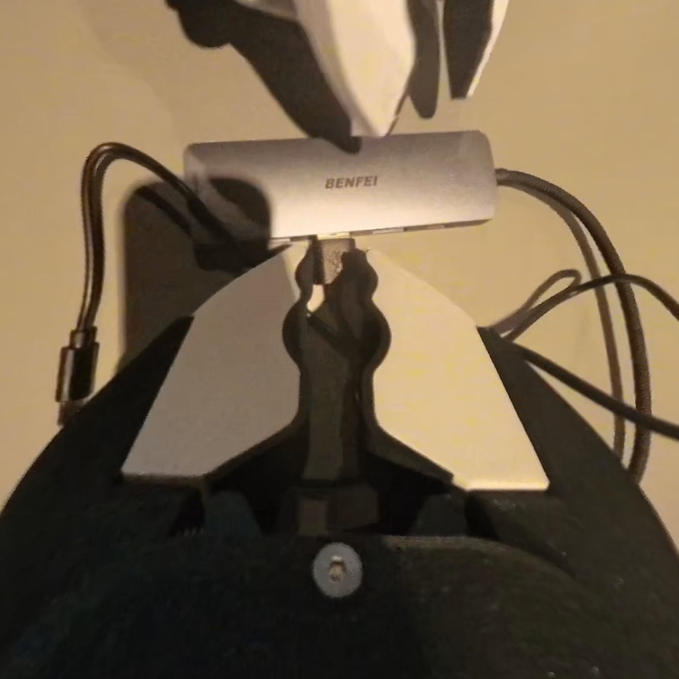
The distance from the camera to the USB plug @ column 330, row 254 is 14.2 centimetres.
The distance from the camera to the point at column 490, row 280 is 15.9 centimetres.
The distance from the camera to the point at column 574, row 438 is 7.2 centimetres.
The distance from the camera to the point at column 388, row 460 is 7.4 centimetres.
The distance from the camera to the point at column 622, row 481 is 6.6 centimetres.
